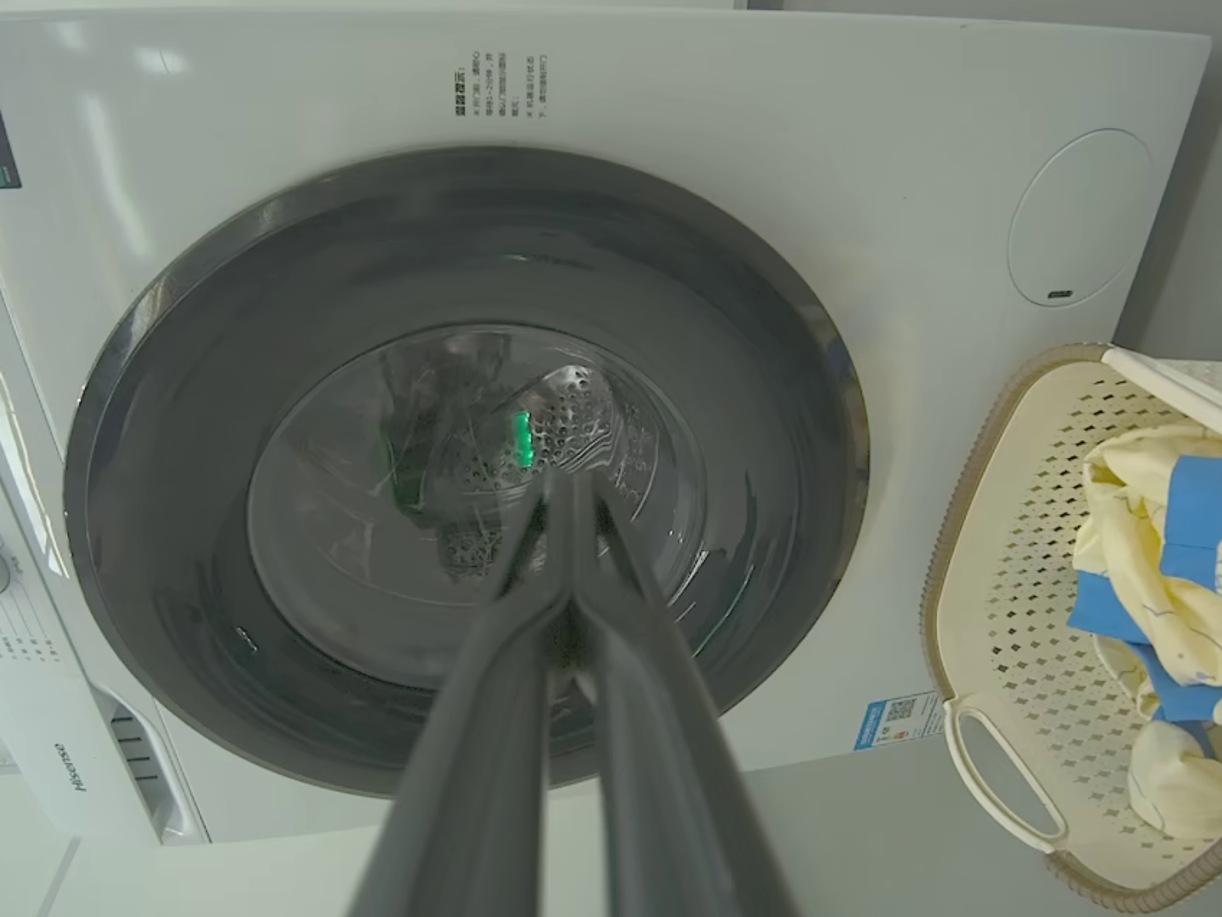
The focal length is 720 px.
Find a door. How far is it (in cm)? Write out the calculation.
Location: (173, 485)
Opposite edges: (72, 552), (847, 360)
Span in pixels = √((847 - 72)² + (552 - 360)²) = 798 px
Physical span ≈ 41.4 cm
Distance = focal length × physical span / span in pixels = 720 × 41.4 / 798 = 37.4 cm
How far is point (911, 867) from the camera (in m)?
0.729
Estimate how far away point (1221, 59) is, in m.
0.400
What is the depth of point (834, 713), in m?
0.594
